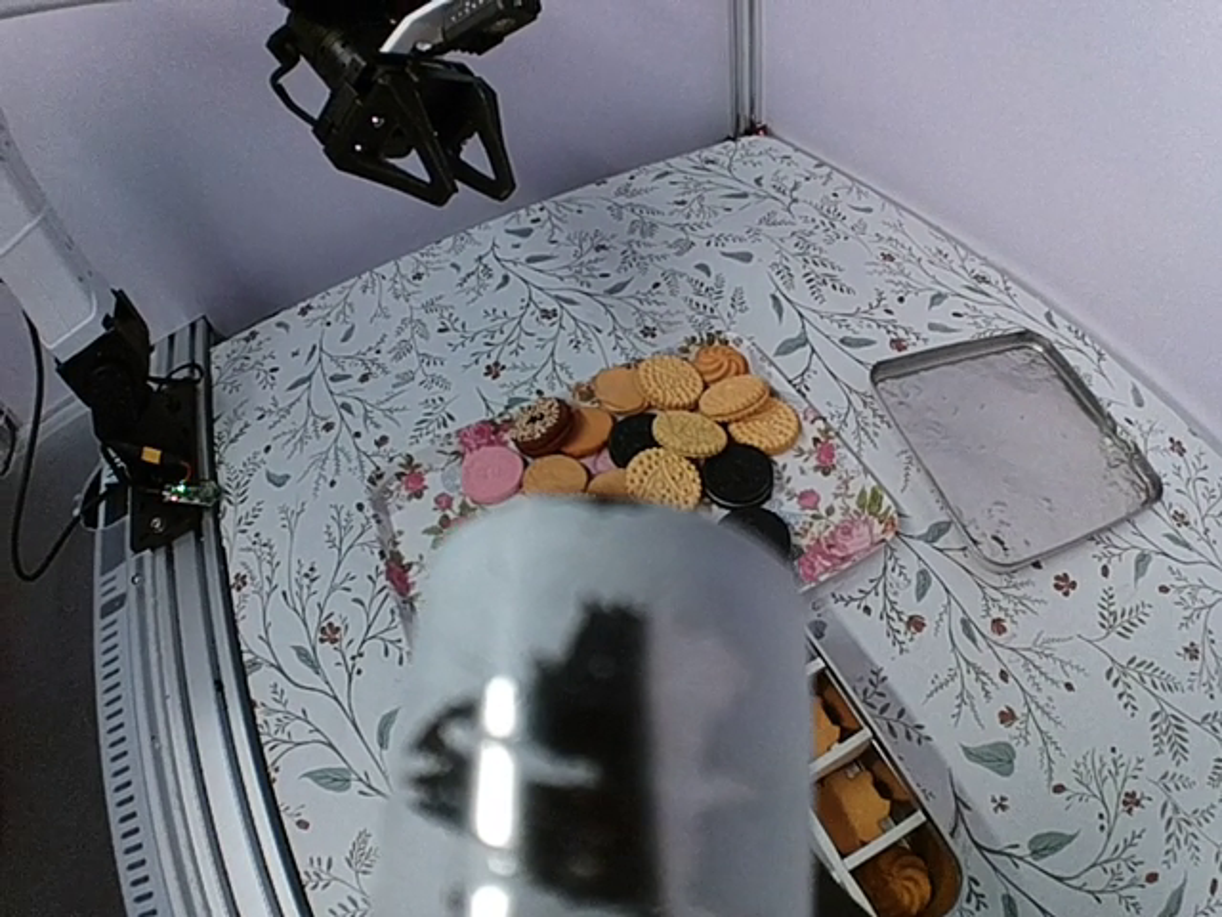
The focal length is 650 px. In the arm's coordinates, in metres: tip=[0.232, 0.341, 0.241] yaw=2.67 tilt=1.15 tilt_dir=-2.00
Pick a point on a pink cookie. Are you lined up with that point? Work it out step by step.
Pink cookie: at (493, 467)
Where the gripper would land if it went straight down: (668, 877)
Offset right in the picture ~ -0.101 m
Offset up in the picture ~ 0.255 m
Picture right, in the arm's axes = (cos(yaw), sin(yaw)) = (cos(2.67), sin(2.67)) = (-0.891, 0.454)
Picture up, in the arm's axes = (-sin(yaw), cos(yaw)) = (-0.454, -0.891)
Move = offset right * picture right + offset up * picture up = -0.101 * (-0.891, 0.454) + 0.255 * (-0.454, -0.891) = (-0.026, -0.273) m
Target = tip + move = (0.232, 0.341) + (-0.026, -0.273) = (0.206, 0.068) m
Distance to move = sqrt((-0.026)**2 + (-0.273)**2) = 0.274 m
Lined up (within 0.02 m)? 0.274 >= 0.02, so no
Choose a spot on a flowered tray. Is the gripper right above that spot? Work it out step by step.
Flowered tray: at (837, 511)
Where the gripper would land if it went straight down: (668, 877)
Offset right in the picture ~ 0.117 m
Offset up in the picture ~ 0.204 m
Picture right, in the arm's axes = (cos(yaw), sin(yaw)) = (cos(2.67), sin(2.67)) = (-0.891, 0.454)
Picture up, in the arm's axes = (-sin(yaw), cos(yaw)) = (-0.454, -0.891)
Move = offset right * picture right + offset up * picture up = 0.117 * (-0.891, 0.454) + 0.204 * (-0.454, -0.891) = (-0.197, -0.129) m
Target = tip + move = (0.232, 0.341) + (-0.197, -0.129) = (0.035, 0.212) m
Distance to move = sqrt((-0.197)**2 + (-0.129)**2) = 0.235 m
Lined up (within 0.02 m)? 0.235 >= 0.02, so no
